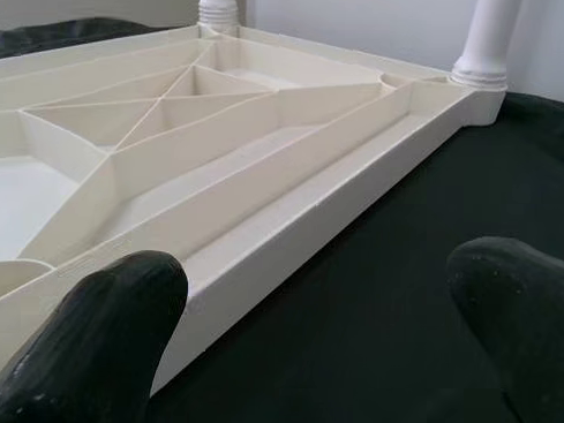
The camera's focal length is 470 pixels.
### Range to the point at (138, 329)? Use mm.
76mm or so.

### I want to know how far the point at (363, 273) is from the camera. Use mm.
About 226mm.

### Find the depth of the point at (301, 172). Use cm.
I'd say 26.9cm.

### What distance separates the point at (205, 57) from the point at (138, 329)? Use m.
I'd say 0.468m.

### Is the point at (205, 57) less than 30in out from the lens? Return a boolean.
true

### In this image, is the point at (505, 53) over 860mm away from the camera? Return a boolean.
false

